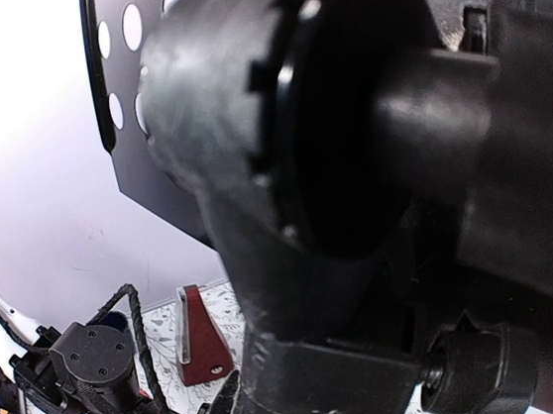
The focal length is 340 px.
Q: For this image, determine the depth of pixel <68, 233>. Roughly is fine.
A: 654 mm or so.
Q: Camera-wise, pixel <4, 310> or pixel <69, 245>, which is closer?
A: Pixel <4, 310>.
Q: What's the depth to pixel <213, 335>? Roughly is fine.
A: It's about 562 mm away.
Q: What is the depth value of pixel <27, 96>? Roughly is fine.
A: It's roughly 508 mm from the lens.
Q: What's the distance to pixel <13, 214> from the camera position? Roughly is fine.
A: Maybe 563 mm.
Q: How long would a straight line from pixel <68, 233> to pixel <13, 214> be? Roughly is fine.
A: Around 136 mm, point to point.
Q: Distance of pixel <208, 349> from the lens? Roughly is fine.
A: Close to 562 mm.
